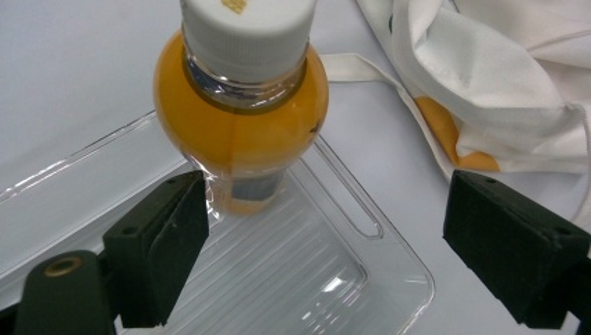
Measured from the camera, the spot at pixel (59, 161) is eight inches away.
Along the camera's viewing axis, the bottle seen at (240, 117) is four inches out.
A straight line from the spot at pixel (218, 161) to the spot at pixel (70, 36) would be nine inches long.
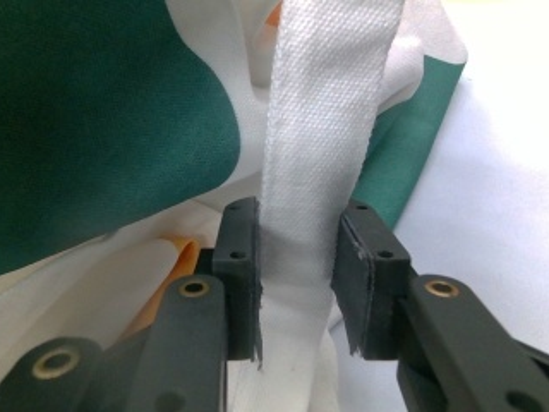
Measured from the camera, the white strap seen at (319, 129) is three inches away.
Along the camera's viewing axis, the spot at pixel (544, 311) is six inches out.
A straight line from the white strap seen at (319, 129) to the spot at pixel (112, 251) would be three inches long.
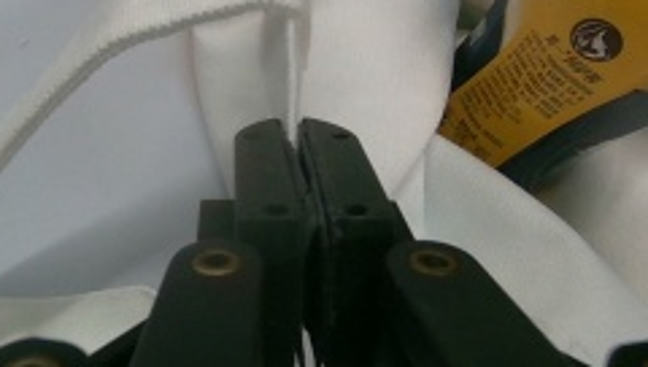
Measured from the camera, the white cloth seen at (338, 39) is seven inches away.
Along the camera's viewing axis, the spot at pixel (22, 298) is seven inches out.
A straight line from the white cloth seen at (338, 39) to the spot at pixel (363, 327) would be four inches long.
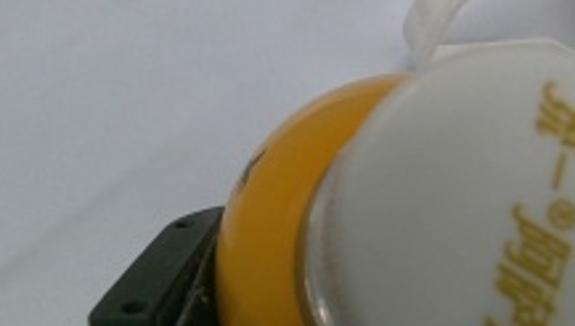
Measured from the camera, the spot at pixel (59, 78) is eleven inches away.
Along the camera's viewing axis, the spot at pixel (165, 274) is three inches out.
A straight line from the spot at pixel (160, 46) to the spot at pixel (247, 314) would be eight inches long.
